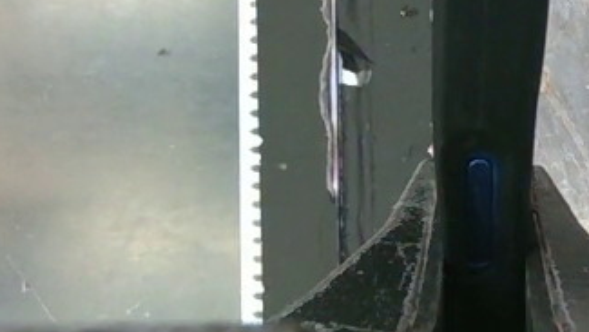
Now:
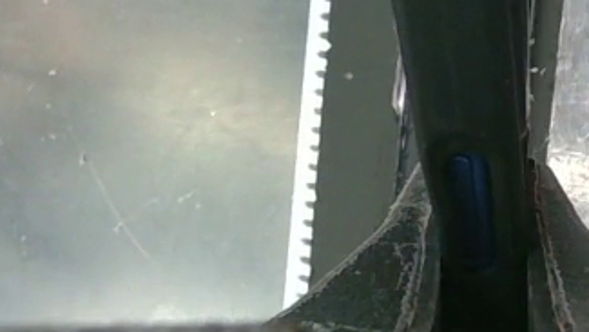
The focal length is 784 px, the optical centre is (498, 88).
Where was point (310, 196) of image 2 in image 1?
[258, 288]
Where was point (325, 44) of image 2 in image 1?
[257, 139]
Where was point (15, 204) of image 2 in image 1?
out of view
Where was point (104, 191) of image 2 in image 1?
[49, 315]
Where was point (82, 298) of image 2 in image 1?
out of view
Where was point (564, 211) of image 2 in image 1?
on the gripper
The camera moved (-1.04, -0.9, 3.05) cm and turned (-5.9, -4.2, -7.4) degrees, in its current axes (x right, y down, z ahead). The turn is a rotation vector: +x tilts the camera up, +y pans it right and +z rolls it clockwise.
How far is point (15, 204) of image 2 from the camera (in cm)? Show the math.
Match in image 1: out of view, so can't triangulate
Estimated depth ≈ 54.4 cm
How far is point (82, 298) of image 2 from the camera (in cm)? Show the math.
Match in image 1: out of view, so can't triangulate
Estimated depth ≈ 52.2 cm
